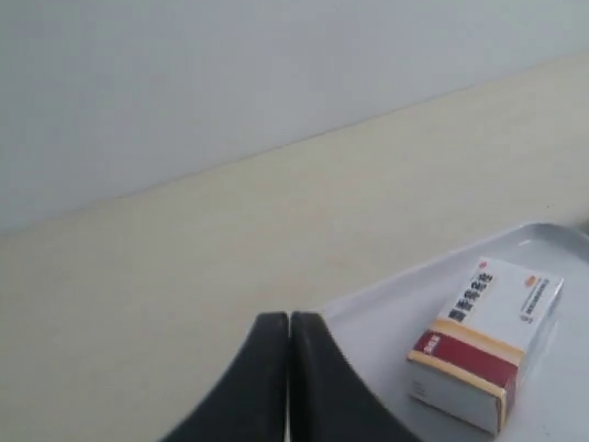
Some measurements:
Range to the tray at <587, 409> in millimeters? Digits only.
321
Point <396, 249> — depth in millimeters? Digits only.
489
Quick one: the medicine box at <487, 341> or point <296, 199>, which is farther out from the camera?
point <296, 199>
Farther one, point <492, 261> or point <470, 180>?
point <470, 180>
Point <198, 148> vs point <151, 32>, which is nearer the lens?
point <151, 32>
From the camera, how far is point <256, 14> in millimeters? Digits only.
599
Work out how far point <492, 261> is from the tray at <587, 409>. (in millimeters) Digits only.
104
